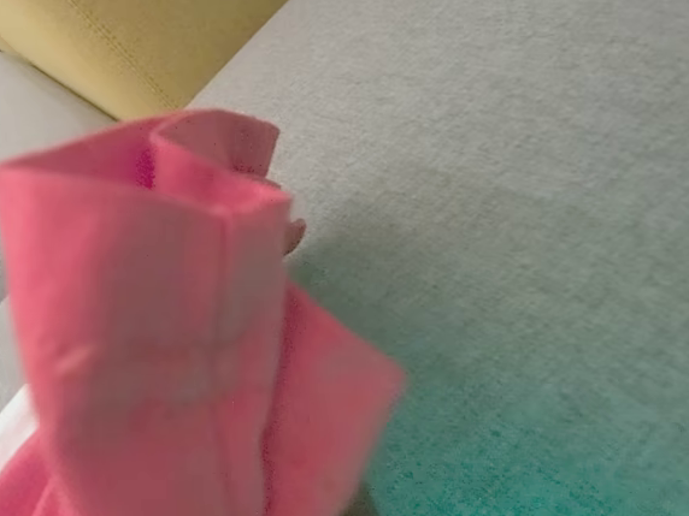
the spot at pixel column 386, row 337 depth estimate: 16.1 cm
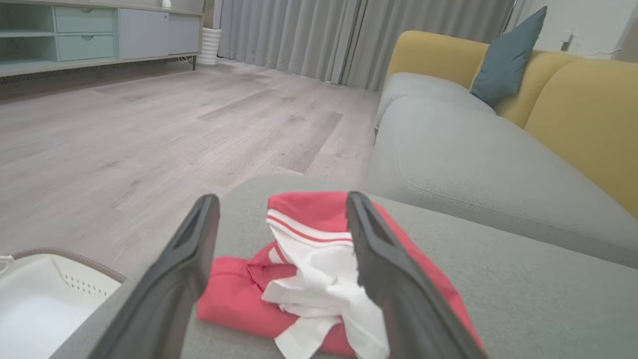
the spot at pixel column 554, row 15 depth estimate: 229.7 cm
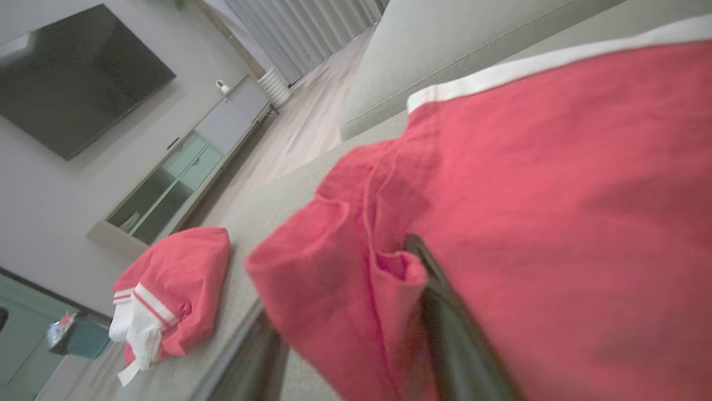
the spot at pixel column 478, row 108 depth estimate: 13.5 cm
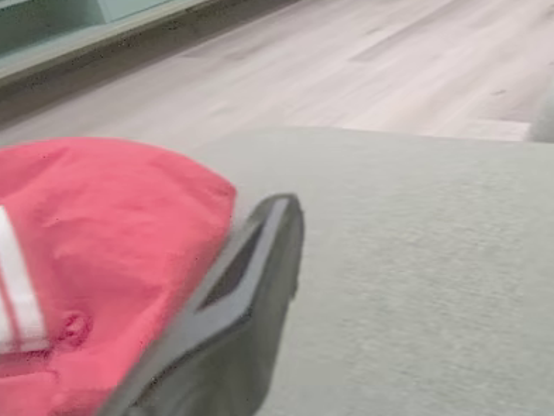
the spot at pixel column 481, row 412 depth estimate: 23.4 cm
